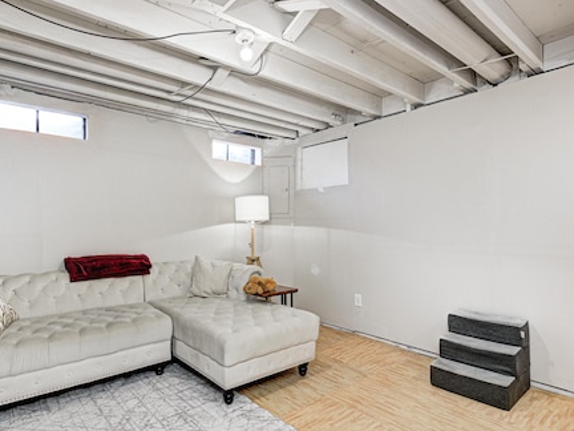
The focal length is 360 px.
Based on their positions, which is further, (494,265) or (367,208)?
(367,208)

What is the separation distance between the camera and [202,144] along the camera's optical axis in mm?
4349

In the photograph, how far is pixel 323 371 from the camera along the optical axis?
10.2ft

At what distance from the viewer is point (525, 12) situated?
2626 millimetres

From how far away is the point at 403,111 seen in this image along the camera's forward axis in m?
3.88

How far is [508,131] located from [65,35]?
11.1 ft

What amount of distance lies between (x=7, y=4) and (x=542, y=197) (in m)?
3.87

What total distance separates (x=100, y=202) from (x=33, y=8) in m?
1.82

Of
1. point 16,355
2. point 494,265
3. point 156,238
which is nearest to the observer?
point 16,355

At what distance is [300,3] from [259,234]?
3.37m

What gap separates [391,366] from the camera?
10.9 feet

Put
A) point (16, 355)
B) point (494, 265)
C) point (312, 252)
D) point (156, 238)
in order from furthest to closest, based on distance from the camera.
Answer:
point (312, 252)
point (156, 238)
point (494, 265)
point (16, 355)

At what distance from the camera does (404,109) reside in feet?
12.7

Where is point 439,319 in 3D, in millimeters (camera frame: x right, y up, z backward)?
(1380, -978, -3564)

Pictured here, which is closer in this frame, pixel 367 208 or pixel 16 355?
pixel 16 355

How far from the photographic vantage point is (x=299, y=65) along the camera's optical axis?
318 centimetres

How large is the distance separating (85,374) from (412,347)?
2.97m

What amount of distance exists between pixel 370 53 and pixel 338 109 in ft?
4.31

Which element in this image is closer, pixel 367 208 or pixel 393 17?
pixel 393 17

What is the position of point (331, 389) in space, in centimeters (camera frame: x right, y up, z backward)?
(32, -133, -280)

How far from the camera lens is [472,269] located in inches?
133

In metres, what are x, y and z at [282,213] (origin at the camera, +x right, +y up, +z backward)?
(-0.10, 0.02, -4.99)

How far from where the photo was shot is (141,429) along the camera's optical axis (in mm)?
2083
